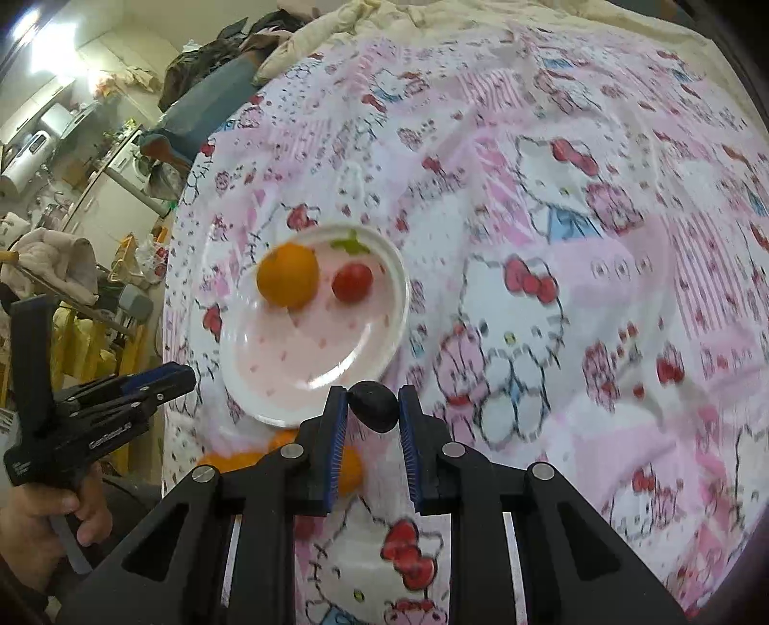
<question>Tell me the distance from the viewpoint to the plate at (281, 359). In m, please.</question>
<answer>0.274</answer>
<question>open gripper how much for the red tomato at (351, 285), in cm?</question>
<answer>3.3</answer>
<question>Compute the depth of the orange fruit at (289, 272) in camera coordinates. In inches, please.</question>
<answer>10.1</answer>
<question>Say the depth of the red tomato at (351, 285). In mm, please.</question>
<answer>254</answer>
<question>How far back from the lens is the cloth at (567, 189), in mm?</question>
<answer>209</answer>
